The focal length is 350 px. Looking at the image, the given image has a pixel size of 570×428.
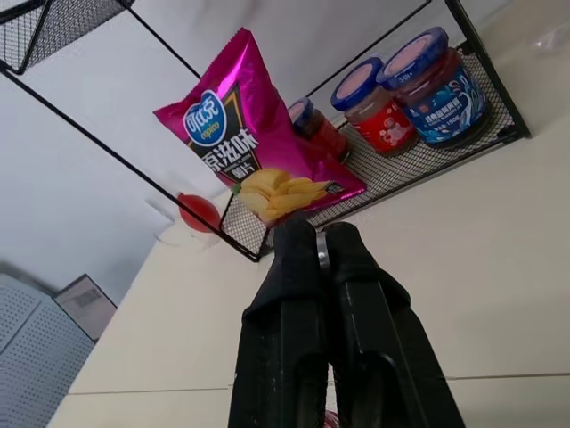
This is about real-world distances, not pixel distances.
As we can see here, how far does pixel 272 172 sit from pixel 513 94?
218 mm

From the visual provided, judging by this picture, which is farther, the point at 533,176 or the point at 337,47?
the point at 337,47

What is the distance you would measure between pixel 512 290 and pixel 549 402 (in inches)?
2.34

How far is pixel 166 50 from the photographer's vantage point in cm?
53.3

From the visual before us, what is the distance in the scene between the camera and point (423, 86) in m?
0.268

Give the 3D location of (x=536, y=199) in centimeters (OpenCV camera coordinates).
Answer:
(16.2, -0.9, 22.1)

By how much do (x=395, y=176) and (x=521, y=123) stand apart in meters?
0.109

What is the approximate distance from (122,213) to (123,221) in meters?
0.037

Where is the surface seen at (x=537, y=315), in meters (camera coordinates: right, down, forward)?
(0.133, 0.053, 0.180)

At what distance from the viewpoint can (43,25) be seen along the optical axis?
27.4cm

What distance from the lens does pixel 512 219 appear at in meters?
0.224

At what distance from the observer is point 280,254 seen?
8.1cm

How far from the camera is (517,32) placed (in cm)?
33.5

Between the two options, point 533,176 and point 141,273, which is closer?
point 533,176

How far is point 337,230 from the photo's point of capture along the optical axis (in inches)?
3.73

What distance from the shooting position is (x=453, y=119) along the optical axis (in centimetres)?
27.6

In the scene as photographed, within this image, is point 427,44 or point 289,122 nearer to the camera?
point 427,44

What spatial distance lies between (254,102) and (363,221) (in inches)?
5.86

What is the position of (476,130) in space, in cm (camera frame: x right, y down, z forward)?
(15.8, -6.7, 28.4)

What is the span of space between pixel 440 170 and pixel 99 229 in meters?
0.965

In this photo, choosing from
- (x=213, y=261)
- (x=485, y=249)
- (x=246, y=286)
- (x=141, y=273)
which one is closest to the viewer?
(x=485, y=249)

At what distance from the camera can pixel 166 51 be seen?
533mm

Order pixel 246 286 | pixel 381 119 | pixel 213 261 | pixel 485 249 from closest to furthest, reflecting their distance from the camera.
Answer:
pixel 485 249, pixel 381 119, pixel 246 286, pixel 213 261
